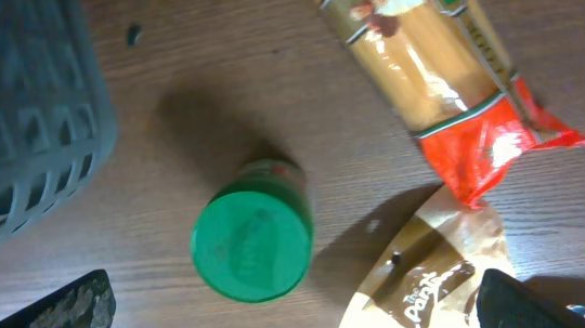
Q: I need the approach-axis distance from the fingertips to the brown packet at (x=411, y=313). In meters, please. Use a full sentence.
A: The along-axis distance from the fingertips to the brown packet at (x=411, y=313) works out to 0.106 meters.
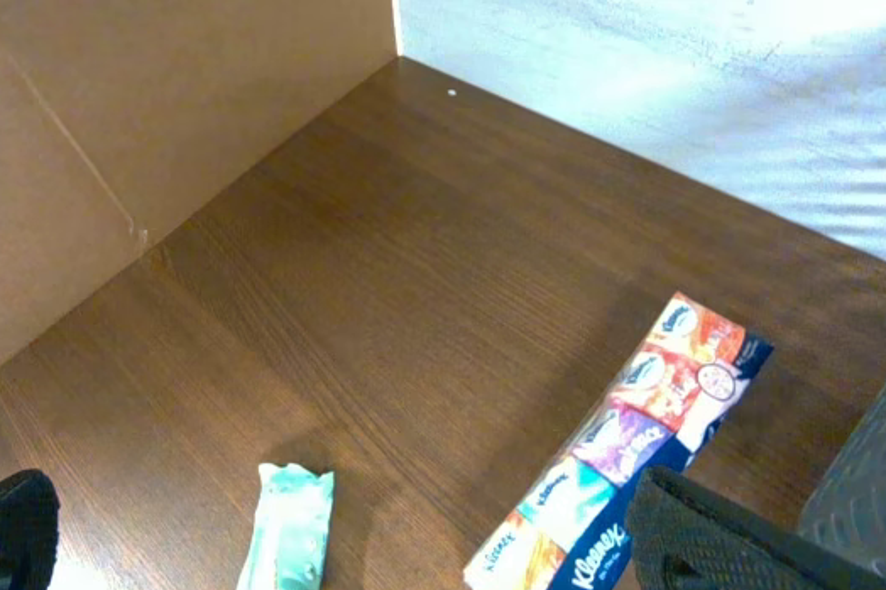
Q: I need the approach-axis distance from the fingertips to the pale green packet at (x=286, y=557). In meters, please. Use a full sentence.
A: The along-axis distance from the fingertips to the pale green packet at (x=286, y=557) works out to 0.194 meters.
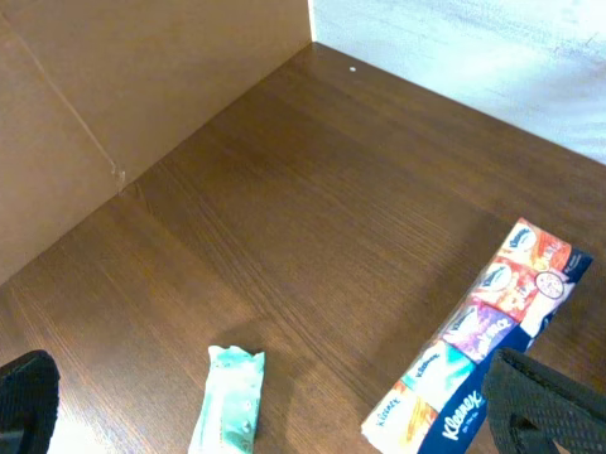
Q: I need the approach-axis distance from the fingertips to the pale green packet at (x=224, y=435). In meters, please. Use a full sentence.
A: The along-axis distance from the fingertips to the pale green packet at (x=224, y=435) works out to 0.176 meters.
